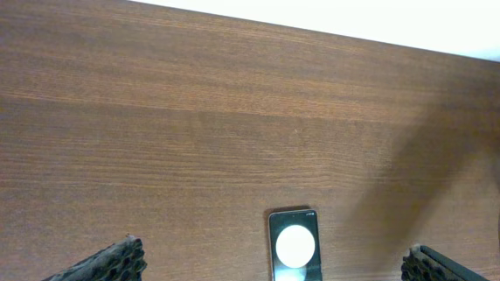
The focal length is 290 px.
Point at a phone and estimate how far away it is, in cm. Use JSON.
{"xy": [294, 224], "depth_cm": 39.5}
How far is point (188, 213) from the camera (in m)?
0.362
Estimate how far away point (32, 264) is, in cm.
30.8
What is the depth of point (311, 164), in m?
0.423
